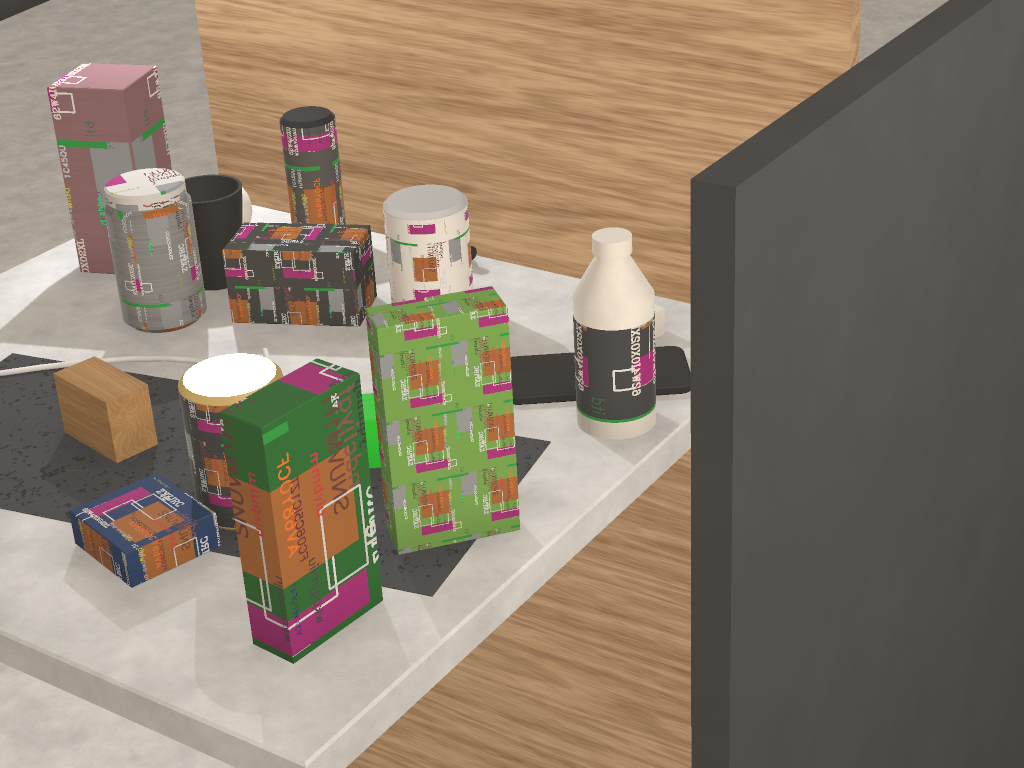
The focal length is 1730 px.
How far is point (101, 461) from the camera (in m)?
1.346
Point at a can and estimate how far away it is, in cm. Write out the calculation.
Position in the image: (427, 242)
Edge pixels: (386, 245), (469, 238)
Size in pixels = sqrt((469 - 386)**2 + (245 - 238)**2) = 83 px
Actual size ~ 7.3 cm
Depth = focal length * actual size / size in pixels = 1730 * 7.3 / 83 = 152.2 cm
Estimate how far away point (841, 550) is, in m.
0.871
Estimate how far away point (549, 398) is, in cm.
139.0
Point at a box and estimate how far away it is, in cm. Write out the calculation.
Position in the image: (145, 529)
Edge pixels: (89, 554), (200, 503)
Size in pixels = sqrt((200 - 89)**2 + (554 - 503)**2) = 122 px
Actual size ~ 8.5 cm
Depth = focal length * actual size / size in pixels = 1730 * 8.5 / 122 = 120.5 cm
